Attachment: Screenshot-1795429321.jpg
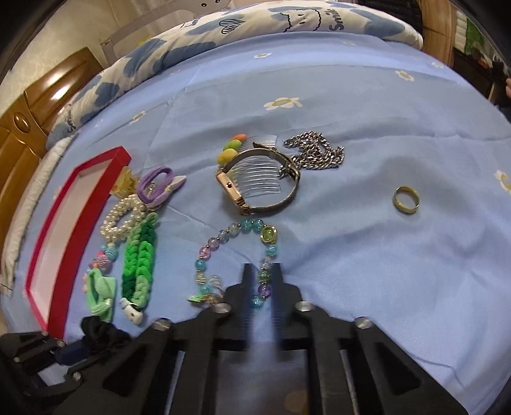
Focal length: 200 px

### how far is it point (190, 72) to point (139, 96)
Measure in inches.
7.5

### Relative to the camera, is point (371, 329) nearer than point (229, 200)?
Yes.

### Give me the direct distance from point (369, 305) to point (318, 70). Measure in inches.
14.6

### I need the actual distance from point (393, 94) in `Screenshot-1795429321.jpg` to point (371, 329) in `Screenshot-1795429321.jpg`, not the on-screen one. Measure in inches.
12.6

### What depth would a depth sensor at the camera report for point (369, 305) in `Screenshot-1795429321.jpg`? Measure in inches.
3.8

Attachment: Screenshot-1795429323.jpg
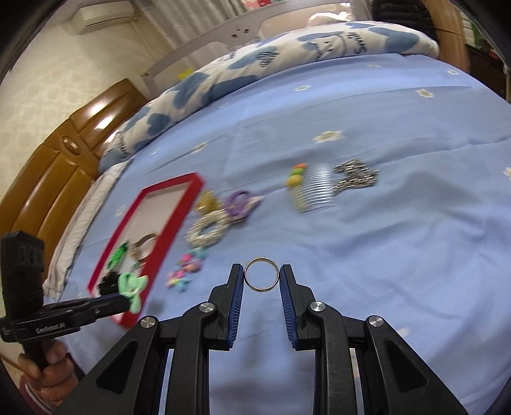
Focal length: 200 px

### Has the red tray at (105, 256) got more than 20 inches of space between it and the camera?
No.

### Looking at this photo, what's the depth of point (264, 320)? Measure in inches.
6.3

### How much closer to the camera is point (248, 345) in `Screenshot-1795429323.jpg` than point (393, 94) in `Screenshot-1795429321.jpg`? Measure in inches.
2.2

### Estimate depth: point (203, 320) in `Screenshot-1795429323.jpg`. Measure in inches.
2.9

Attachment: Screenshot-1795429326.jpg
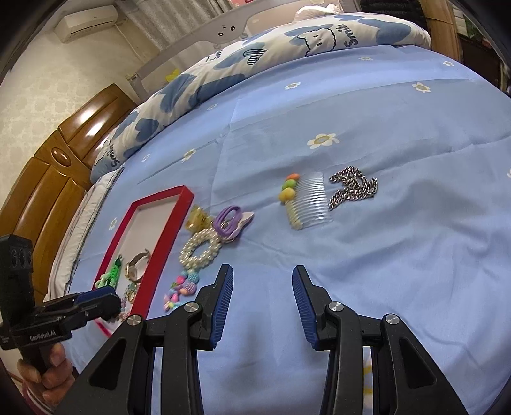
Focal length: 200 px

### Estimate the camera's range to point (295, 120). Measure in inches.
13.4

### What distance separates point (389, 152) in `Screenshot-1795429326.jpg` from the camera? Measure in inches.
8.1

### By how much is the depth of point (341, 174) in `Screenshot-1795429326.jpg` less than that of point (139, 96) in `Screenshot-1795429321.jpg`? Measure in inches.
9.0

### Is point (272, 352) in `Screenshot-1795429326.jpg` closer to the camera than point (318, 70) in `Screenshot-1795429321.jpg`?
Yes.

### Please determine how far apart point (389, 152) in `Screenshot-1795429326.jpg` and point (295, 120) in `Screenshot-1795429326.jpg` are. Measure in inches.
7.7

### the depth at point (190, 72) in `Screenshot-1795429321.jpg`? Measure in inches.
16.9

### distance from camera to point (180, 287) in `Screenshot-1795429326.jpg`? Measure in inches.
8.9

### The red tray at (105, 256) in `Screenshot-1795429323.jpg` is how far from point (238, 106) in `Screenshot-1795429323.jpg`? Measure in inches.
23.0

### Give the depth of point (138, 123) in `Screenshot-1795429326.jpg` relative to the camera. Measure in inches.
29.9

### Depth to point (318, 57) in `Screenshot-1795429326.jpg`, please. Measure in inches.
20.6

